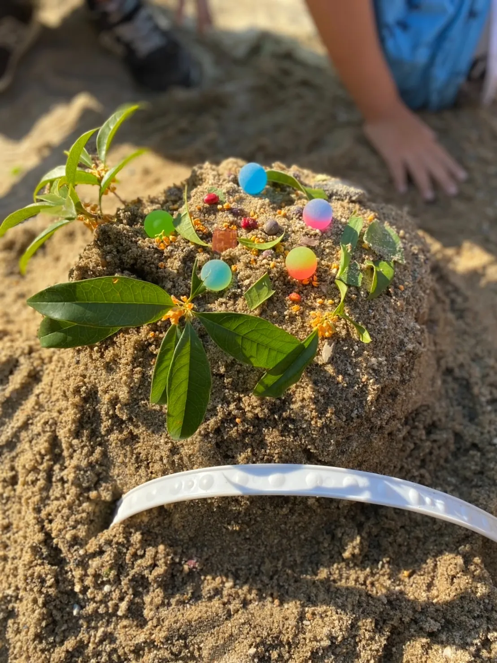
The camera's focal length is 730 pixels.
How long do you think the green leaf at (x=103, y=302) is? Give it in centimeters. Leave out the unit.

8.1

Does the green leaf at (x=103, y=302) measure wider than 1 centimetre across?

Yes.

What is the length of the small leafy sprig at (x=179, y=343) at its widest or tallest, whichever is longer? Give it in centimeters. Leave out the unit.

15.9

